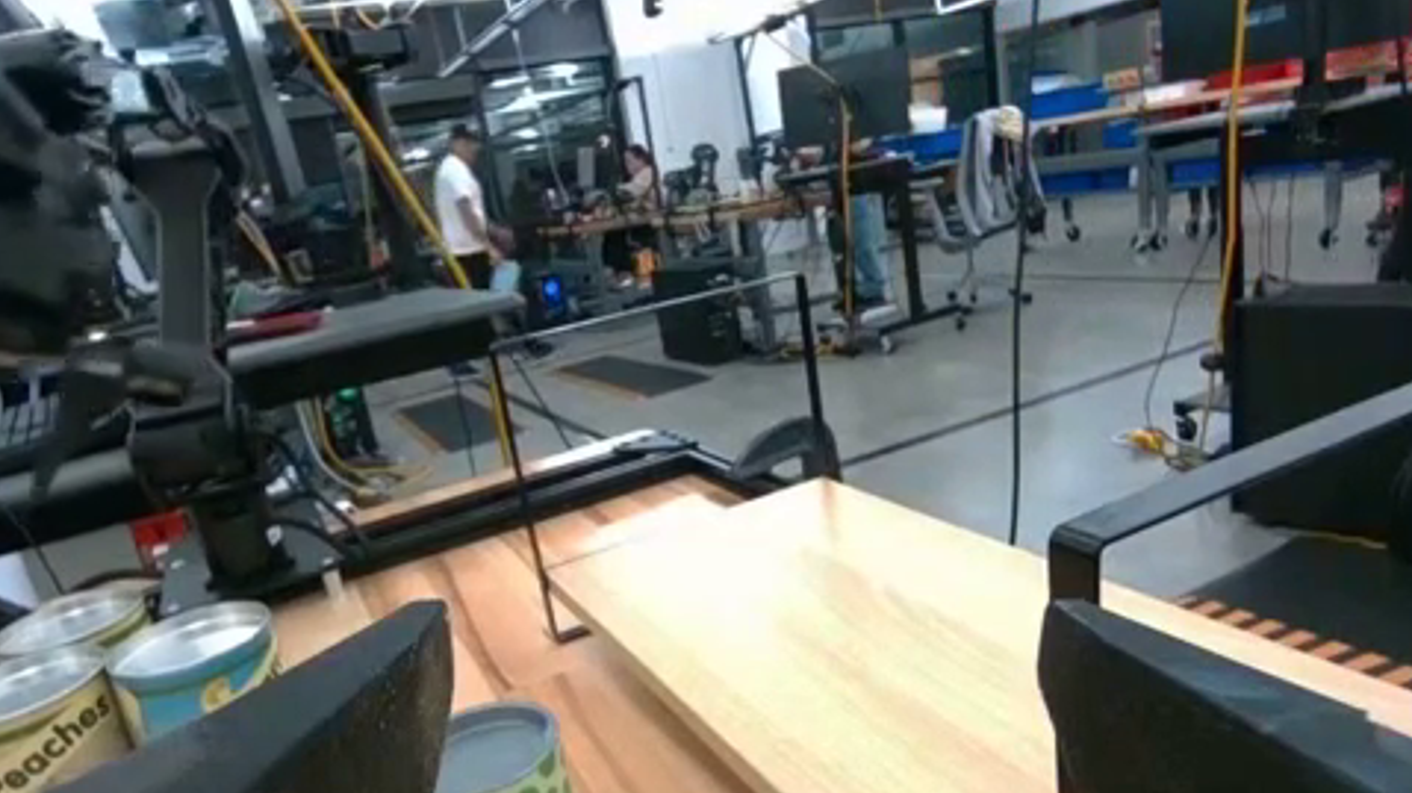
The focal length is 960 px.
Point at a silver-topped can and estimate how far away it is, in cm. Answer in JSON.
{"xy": [196, 658], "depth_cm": 39.3}
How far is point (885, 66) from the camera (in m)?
4.259
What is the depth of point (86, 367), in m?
0.501
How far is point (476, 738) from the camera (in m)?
0.382
